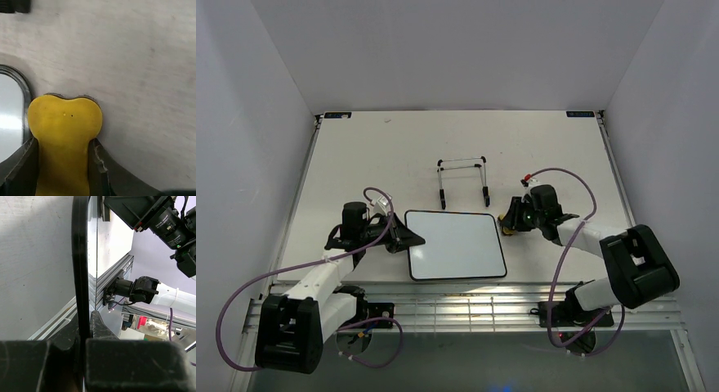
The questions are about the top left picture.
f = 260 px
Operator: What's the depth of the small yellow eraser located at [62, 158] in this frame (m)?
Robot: Relative to the camera, the small yellow eraser located at [62, 158] sits at a depth of 0.133 m.
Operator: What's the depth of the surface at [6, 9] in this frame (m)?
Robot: Relative to the camera, the surface at [6, 9] sits at a depth of 0.143 m.
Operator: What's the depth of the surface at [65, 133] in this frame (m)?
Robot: Relative to the camera, the surface at [65, 133] sits at a depth of 0.131 m.
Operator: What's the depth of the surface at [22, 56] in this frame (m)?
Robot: Relative to the camera, the surface at [22, 56] sits at a depth of 0.167 m.
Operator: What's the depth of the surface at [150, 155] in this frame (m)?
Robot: Relative to the camera, the surface at [150, 155] sits at a depth of 0.142 m.
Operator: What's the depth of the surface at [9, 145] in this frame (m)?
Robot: Relative to the camera, the surface at [9, 145] sits at a depth of 0.178 m.
